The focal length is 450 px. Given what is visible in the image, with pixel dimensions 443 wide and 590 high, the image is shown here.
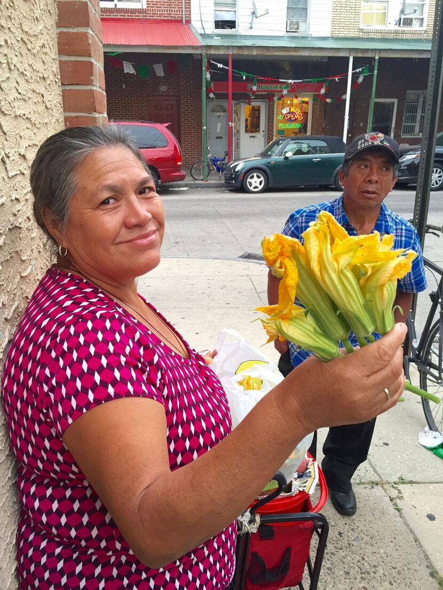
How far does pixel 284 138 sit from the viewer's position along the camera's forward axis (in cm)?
1359

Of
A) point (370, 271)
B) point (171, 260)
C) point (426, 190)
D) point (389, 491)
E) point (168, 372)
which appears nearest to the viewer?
point (370, 271)

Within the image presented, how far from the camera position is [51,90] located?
188cm

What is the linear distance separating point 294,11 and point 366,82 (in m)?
3.99

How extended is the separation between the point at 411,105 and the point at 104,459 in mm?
21262

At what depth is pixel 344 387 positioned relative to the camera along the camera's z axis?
32.6 inches

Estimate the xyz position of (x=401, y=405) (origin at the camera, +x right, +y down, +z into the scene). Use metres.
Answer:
(1.40, 0.86, 3.51)

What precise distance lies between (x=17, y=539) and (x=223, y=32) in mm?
18572

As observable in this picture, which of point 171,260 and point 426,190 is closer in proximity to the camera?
point 426,190

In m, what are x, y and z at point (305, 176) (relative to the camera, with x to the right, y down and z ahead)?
(2.46, -3.48, 13.13)

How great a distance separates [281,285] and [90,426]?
0.45 meters

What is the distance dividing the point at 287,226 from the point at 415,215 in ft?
5.54

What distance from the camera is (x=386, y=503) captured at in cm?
256

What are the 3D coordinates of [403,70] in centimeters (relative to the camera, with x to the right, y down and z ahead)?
(733, -908, 1811)

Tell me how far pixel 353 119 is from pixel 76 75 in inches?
747

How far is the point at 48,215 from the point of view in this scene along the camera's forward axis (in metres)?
1.21

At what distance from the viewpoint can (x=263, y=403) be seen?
0.90m

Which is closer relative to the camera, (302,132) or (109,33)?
(109,33)

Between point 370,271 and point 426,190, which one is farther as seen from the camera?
point 426,190

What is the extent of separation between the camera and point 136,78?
16844 millimetres

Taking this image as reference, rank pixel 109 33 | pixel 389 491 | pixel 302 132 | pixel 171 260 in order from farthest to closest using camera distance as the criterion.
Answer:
1. pixel 302 132
2. pixel 109 33
3. pixel 171 260
4. pixel 389 491

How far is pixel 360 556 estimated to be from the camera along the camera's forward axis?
7.28 ft

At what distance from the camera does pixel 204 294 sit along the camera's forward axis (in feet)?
18.4
